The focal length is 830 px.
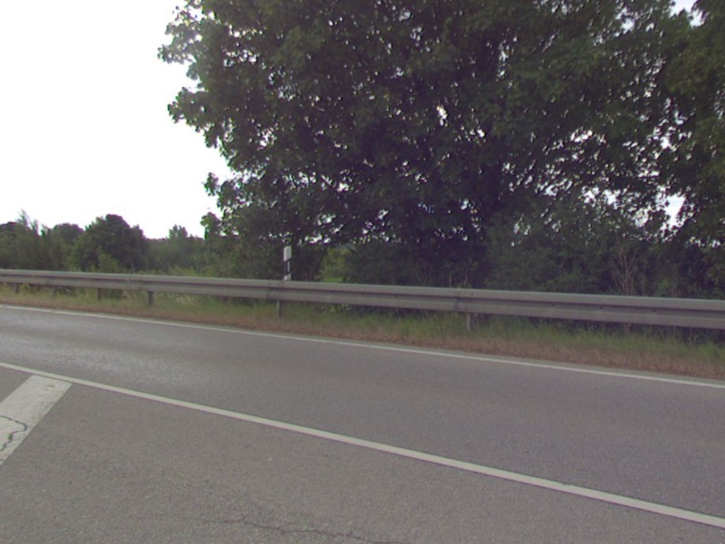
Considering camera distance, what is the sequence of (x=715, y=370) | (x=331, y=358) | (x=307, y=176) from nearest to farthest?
1. (x=715, y=370)
2. (x=331, y=358)
3. (x=307, y=176)

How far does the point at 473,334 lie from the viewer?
1079cm

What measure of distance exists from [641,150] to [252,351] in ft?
30.9

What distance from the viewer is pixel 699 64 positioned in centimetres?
1325

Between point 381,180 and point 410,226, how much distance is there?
1.85 m

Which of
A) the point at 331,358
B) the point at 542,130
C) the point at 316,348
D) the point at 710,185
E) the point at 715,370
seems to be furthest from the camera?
the point at 542,130

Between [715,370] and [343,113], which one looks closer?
[715,370]

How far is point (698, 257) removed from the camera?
14.1m

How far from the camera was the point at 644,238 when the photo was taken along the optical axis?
1230 centimetres

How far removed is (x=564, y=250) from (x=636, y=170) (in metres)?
4.32

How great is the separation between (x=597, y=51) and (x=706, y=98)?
6.72 feet

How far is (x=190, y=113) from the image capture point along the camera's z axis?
1676 cm

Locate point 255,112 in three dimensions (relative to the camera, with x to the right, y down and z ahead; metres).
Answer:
(-2.04, -2.99, 15.91)

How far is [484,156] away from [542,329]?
359 cm

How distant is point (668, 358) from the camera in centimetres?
873

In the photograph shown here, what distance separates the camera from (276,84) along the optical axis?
16054 millimetres

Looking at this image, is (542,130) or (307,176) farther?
(307,176)

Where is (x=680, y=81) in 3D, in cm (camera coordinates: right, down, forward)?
(521, -302, 1304)

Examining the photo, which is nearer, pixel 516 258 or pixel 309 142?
pixel 516 258

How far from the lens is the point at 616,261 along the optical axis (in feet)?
40.0

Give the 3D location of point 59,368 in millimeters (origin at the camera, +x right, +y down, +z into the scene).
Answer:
(-3436, 1063, 9757)

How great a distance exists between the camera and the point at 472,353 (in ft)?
33.0

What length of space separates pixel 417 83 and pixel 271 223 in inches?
167
